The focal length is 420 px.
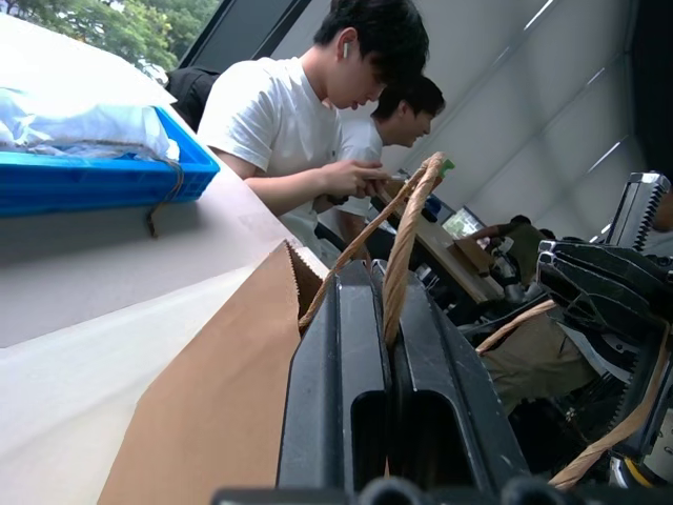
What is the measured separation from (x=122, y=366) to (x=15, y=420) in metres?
0.073

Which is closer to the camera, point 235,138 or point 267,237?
point 267,237

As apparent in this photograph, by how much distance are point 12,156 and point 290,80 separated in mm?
722

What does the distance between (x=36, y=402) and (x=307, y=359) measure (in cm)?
24.8

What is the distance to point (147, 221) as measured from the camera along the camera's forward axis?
43.6cm

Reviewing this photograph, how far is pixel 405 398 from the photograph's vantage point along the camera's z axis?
6.1 centimetres

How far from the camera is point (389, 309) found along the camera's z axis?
70 millimetres

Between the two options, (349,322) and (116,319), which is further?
(116,319)

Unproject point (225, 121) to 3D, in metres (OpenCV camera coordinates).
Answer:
(-0.224, -0.263, 0.834)

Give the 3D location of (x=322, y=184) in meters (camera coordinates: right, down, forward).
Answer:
(-0.031, -0.150, 0.923)

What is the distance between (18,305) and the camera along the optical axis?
0.883 ft

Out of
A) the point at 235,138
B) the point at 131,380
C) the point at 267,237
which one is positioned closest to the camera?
the point at 131,380

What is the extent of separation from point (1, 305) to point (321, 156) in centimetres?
84.3

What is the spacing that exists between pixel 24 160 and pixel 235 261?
24.3cm

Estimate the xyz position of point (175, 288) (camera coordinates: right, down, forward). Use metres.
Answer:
(-0.152, 0.035, 0.390)

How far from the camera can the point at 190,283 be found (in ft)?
1.347

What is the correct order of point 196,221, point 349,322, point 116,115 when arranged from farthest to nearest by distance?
point 196,221, point 116,115, point 349,322

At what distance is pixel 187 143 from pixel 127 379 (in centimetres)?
33.6

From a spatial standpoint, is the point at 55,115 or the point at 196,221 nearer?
the point at 55,115

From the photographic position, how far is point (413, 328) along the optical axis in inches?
2.69

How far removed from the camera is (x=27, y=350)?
0.825ft

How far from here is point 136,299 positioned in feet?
1.137

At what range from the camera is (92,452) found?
0.233 m
